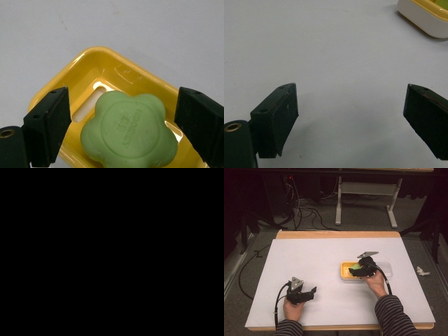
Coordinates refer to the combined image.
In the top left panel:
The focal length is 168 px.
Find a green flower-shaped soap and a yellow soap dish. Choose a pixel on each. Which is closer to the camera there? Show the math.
Green flower-shaped soap: pixel (130, 135), depth ~ 10.5 cm
Yellow soap dish: pixel (107, 65), depth ~ 15.9 cm
Depths: 10.5 < 15.9
Answer: green flower-shaped soap
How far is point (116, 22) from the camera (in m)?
0.219
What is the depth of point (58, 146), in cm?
7.8
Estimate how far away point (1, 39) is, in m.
0.214
